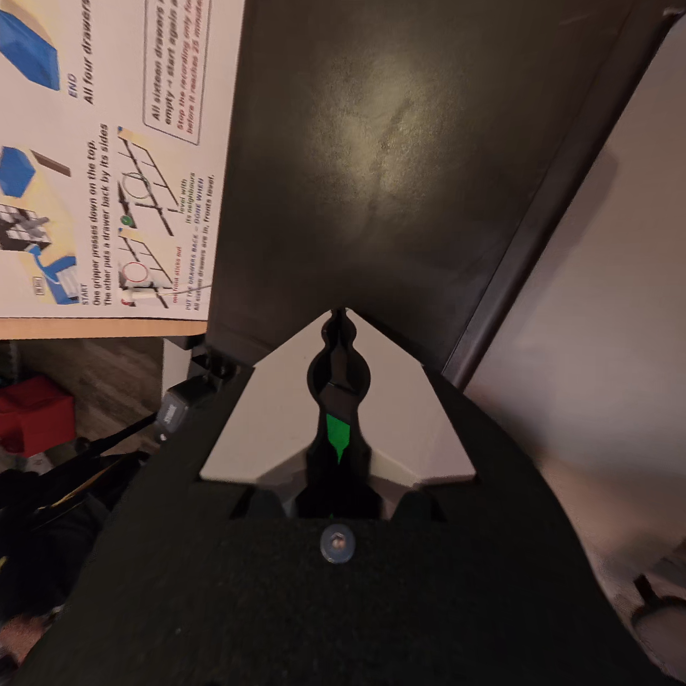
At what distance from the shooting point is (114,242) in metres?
0.214

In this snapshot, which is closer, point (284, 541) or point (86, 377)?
point (284, 541)

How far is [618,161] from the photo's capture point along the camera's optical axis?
25.5 cm

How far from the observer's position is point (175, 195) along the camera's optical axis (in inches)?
8.69

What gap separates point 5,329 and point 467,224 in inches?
11.91

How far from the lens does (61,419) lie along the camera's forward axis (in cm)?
185.8

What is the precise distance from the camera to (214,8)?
185 millimetres

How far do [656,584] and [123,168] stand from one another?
5.412 ft

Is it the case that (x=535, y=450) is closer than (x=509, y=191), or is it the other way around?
(x=509, y=191)

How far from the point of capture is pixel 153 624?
0.135 ft

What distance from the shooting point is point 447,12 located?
0.345ft

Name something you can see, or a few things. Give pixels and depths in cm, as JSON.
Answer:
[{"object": "cabinet", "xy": [389, 167], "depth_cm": 12.6}]

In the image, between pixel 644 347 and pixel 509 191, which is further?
pixel 644 347

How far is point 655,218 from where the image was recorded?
0.257m

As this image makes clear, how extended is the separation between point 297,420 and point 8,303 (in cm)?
24.9

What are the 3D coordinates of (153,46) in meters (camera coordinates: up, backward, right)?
(0.184, -0.179, -0.118)

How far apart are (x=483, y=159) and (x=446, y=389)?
0.308ft

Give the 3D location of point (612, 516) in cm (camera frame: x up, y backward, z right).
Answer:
(-20.5, -34.0, 31.9)
